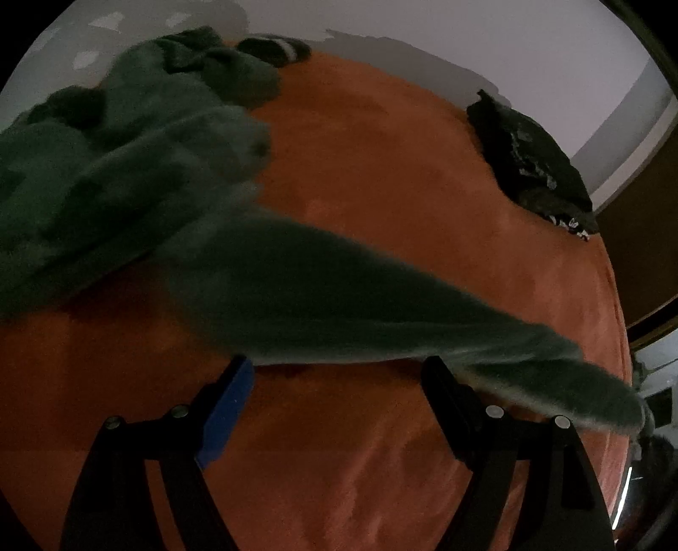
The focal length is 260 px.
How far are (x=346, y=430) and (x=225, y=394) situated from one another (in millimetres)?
99

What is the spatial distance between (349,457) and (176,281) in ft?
0.554

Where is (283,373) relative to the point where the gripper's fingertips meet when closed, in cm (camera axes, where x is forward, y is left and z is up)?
(2.3, 3.2, -2.2)

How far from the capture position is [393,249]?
0.782 ft

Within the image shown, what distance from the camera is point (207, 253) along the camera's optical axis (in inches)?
6.62

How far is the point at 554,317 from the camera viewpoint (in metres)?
0.273

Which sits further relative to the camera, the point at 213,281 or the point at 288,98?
the point at 288,98

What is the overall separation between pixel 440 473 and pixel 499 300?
0.627 feet

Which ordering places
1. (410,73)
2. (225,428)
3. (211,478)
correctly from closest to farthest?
1. (225,428)
2. (211,478)
3. (410,73)

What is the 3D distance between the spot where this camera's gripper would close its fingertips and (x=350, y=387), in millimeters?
45

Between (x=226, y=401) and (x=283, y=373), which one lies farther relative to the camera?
(x=283, y=373)

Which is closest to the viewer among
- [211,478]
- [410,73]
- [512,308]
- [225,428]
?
[225,428]

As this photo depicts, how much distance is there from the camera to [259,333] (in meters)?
0.155

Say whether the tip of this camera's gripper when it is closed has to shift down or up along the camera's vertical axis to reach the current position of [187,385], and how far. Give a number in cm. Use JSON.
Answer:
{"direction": "down", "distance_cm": 3.0}

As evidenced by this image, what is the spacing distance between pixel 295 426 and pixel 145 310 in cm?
12.8

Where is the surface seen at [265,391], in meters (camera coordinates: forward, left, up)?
(0.148, 0.044, -0.068)

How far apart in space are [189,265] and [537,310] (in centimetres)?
38.8

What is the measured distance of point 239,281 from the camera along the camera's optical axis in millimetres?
165

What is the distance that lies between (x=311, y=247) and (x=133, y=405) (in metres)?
0.167

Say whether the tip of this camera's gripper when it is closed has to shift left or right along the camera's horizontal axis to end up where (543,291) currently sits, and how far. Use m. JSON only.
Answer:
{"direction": "right", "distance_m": 0.298}

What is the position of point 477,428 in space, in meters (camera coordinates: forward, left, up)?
(0.060, -0.042, -0.044)

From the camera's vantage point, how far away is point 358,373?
163mm

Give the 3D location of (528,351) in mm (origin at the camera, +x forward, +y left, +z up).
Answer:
(157, -149, -54)

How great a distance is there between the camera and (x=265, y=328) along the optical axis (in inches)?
6.15

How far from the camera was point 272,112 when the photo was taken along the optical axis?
0.289m

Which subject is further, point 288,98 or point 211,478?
point 288,98

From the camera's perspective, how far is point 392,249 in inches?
9.41
